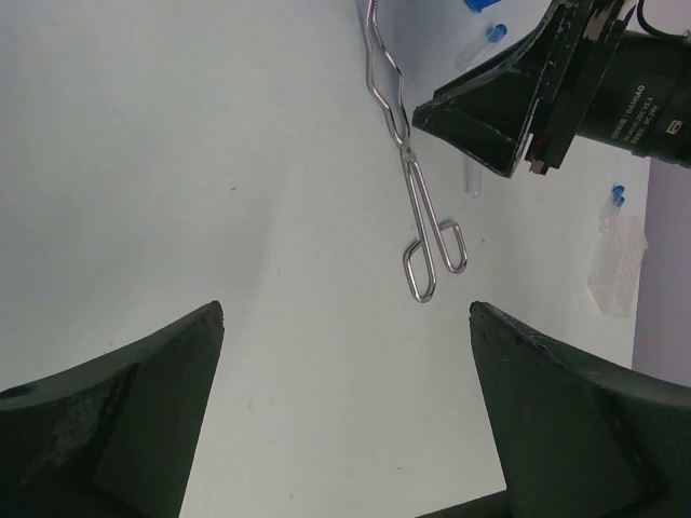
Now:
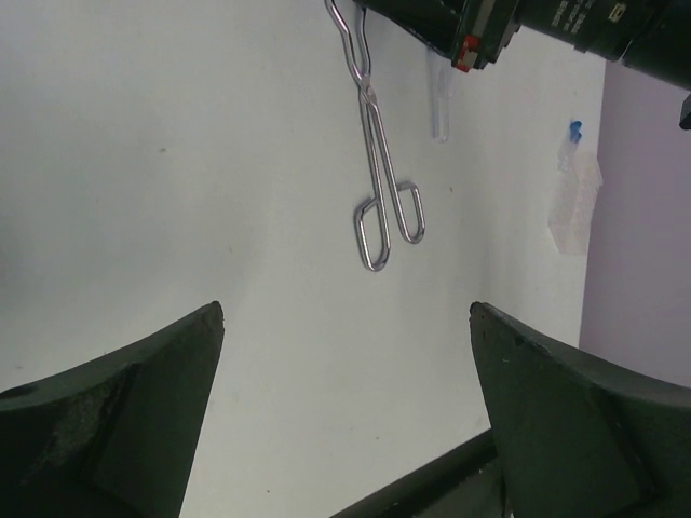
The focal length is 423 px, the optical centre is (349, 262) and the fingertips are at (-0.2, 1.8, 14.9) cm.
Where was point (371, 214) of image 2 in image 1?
[418, 254]
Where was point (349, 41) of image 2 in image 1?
[390, 114]
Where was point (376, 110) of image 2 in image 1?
[417, 167]
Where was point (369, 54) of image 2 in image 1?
[408, 121]
